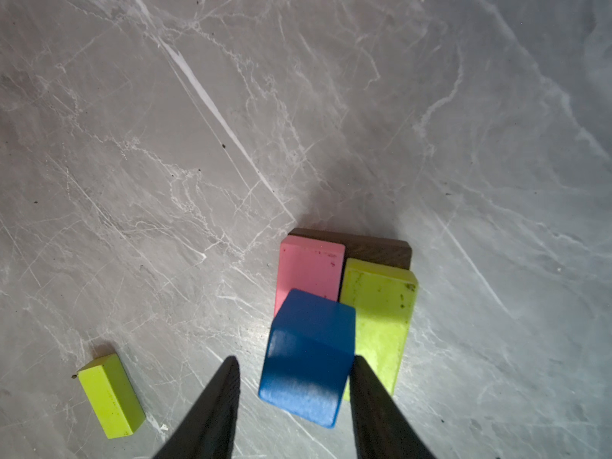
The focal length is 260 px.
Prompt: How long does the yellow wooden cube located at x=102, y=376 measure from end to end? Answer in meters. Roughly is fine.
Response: 0.06 meters

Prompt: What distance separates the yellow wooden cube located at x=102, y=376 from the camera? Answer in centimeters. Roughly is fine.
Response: 20 centimeters

